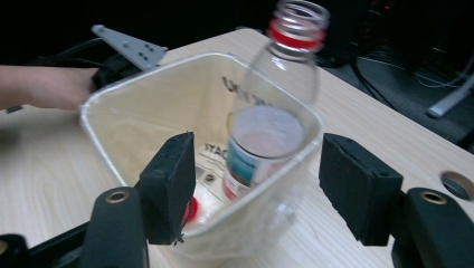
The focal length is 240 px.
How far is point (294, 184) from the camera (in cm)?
21.5
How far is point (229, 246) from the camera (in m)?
0.183
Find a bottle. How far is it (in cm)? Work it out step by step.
Position in the image: (265, 125)
Endpoints: (238, 90), (298, 109)
Apparent span = √((298 − 238)² + (109 − 90)²) = 63 px
Actual span ≈ 4.6 cm
Distance = focal length × actual span ÷ apparent span = 240 × 4.6 ÷ 63 = 17.5 cm
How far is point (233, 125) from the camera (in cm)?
19.7
